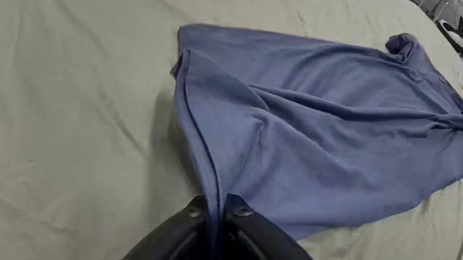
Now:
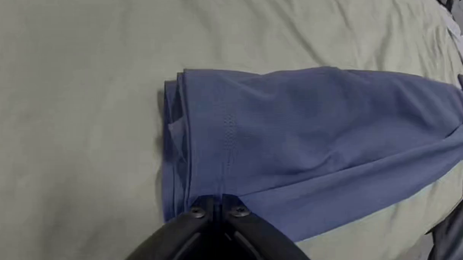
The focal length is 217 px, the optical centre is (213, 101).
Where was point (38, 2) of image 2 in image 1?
[34, 159]
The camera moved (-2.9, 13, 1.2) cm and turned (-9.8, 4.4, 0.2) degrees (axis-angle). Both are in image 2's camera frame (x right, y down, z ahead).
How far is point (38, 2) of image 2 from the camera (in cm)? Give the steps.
Match in image 1: (34, 159)
Lens distortion: too large to triangulate
Depth ≈ 15.3 cm
